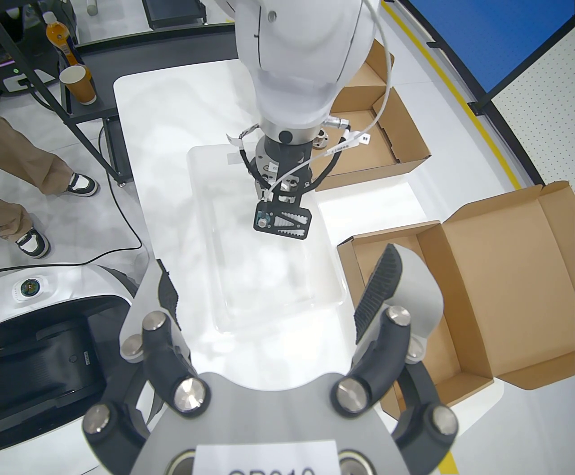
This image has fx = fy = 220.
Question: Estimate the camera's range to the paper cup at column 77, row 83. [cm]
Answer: 58.6 cm.

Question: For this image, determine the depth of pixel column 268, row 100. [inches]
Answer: Maybe 8.0 in.

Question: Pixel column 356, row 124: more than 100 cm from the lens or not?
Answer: Nope.

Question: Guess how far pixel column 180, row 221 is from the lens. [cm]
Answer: Approximately 40.6 cm.

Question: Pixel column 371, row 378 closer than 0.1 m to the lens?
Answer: Yep.

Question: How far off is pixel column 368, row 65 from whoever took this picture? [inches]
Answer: Somewhere near 21.1 in.

